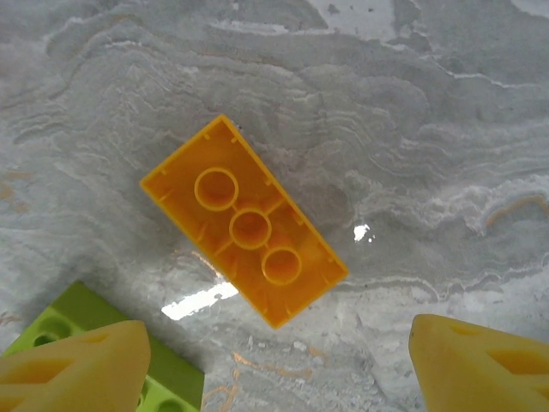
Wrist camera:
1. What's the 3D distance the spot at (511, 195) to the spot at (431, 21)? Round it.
The distance separating the spot at (511, 195) and the spot at (431, 21) is roughly 3 inches.
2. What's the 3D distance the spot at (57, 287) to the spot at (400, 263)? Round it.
The distance separating the spot at (57, 287) and the spot at (400, 263) is roughly 5 inches.
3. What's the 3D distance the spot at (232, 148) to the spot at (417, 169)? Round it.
The distance separating the spot at (232, 148) and the spot at (417, 169) is roughly 3 inches.
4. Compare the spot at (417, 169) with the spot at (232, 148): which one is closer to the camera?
From the camera's viewpoint, the closer of the spot at (417, 169) and the spot at (232, 148) is the spot at (232, 148).
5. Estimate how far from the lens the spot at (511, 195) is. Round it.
The spot at (511, 195) appears at a camera distance of 5 inches.
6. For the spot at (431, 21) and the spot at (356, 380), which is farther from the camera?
Comparing the spot at (356, 380) and the spot at (431, 21), the more distant object is the spot at (356, 380).
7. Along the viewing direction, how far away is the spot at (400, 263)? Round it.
The estimated depth of the spot at (400, 263) from the camera is 5 inches.
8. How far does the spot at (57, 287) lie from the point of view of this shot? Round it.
The range from the camera to the spot at (57, 287) is 5 inches.
